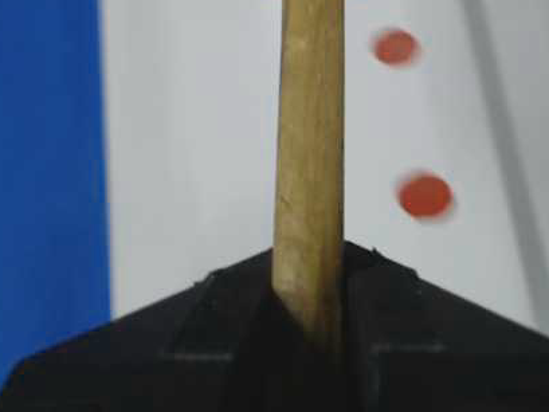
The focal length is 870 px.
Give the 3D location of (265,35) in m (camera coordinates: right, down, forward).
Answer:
(-0.004, -0.067, 0.346)

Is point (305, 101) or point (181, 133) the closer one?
point (305, 101)

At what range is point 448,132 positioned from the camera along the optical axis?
12.11 inches

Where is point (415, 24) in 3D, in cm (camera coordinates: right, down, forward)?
(5.2, -6.7, 32.3)

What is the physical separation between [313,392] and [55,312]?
7.91 inches

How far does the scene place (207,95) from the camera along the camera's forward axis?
335 mm

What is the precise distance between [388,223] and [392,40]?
7.1cm

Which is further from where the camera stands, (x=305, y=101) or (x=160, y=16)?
(x=160, y=16)

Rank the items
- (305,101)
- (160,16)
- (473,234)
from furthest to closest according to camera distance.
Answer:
(160,16) > (473,234) > (305,101)

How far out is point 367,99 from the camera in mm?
314

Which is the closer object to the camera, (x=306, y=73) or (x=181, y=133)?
(x=306, y=73)

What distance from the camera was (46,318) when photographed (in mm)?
305

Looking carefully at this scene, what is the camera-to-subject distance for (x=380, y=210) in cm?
30.1

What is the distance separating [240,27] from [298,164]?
8.98 inches

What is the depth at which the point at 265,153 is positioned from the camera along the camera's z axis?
1.059ft

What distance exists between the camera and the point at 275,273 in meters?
0.128

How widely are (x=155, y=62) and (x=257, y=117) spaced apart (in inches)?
1.89

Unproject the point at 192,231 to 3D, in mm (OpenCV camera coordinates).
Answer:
(-29, 9, 312)

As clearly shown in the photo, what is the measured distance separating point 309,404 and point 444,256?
0.586 feet

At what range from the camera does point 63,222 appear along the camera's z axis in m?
0.320

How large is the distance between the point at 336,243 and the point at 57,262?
0.670 feet

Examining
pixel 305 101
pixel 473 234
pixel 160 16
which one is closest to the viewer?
pixel 305 101

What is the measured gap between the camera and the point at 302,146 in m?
0.131
